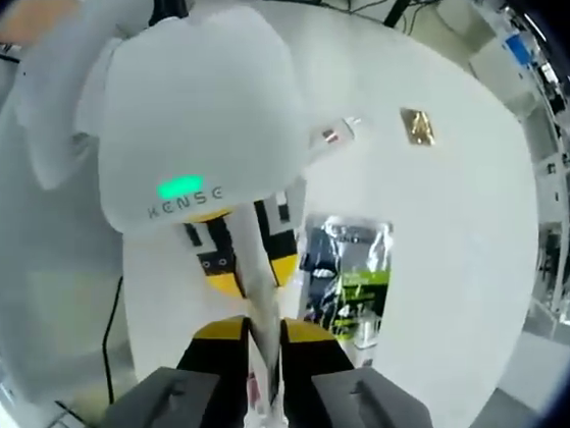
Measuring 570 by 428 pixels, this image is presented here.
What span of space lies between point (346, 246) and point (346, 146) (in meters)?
0.127

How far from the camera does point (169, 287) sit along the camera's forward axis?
226 millimetres

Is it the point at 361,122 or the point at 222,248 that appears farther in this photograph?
the point at 361,122

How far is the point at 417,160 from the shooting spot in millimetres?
279

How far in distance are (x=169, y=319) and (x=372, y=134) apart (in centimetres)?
36.8

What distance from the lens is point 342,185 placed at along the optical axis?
0.260 m

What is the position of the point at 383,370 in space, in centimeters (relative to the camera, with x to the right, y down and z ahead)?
(16.3, 24.1, 24.8)

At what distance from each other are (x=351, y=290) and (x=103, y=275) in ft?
1.096

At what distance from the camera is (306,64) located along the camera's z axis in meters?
0.273

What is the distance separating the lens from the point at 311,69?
272 millimetres

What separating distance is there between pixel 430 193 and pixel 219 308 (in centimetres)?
33.8

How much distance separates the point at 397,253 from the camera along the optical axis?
262 mm

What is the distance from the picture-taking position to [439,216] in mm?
277

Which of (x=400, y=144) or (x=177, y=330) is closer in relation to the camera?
(x=177, y=330)

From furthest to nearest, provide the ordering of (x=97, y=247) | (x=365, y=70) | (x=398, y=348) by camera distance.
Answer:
(x=365, y=70) → (x=398, y=348) → (x=97, y=247)

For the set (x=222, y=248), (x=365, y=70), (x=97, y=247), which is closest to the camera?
(x=222, y=248)

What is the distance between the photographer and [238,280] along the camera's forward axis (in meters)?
0.156

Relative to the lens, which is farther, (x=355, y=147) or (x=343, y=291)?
(x=355, y=147)

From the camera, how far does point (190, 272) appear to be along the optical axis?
0.231 meters

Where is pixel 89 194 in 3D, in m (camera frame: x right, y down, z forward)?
(-0.274, -0.033, 0.211)

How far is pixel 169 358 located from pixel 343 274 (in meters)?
0.258

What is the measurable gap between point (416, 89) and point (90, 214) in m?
0.574

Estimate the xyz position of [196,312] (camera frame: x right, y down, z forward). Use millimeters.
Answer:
(-106, 119, 227)
